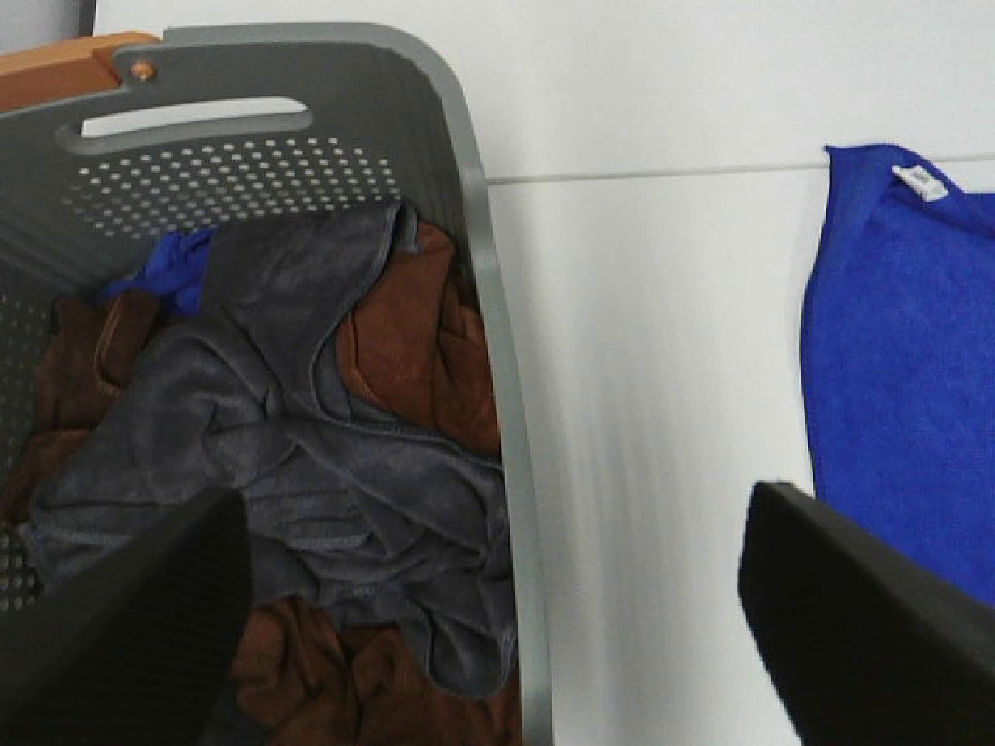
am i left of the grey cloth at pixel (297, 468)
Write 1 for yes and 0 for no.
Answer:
0
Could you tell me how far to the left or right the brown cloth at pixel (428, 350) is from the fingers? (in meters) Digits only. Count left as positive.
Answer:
0.031
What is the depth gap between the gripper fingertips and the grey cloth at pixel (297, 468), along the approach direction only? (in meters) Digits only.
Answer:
0.252
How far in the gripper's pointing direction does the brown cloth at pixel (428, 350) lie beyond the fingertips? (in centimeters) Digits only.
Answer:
27.9
